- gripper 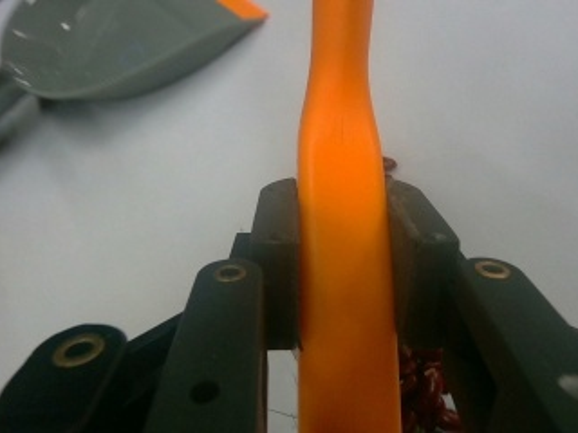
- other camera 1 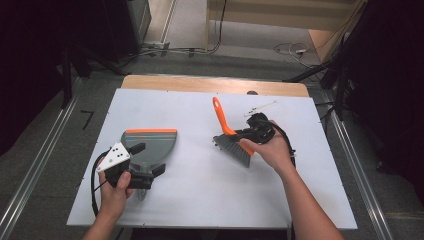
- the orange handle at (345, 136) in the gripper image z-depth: 8.2 centimetres.
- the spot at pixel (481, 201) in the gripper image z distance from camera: 17.1 centimetres.
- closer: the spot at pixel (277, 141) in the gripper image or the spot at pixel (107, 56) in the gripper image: The spot at pixel (277, 141) in the gripper image.
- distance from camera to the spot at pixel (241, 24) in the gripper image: 24.7 centimetres.
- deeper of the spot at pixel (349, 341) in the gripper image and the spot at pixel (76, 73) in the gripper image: The spot at pixel (76, 73) in the gripper image.
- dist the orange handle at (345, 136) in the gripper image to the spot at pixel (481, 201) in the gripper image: 11.6 centimetres.
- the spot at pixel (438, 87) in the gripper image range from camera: 19.9 centimetres.
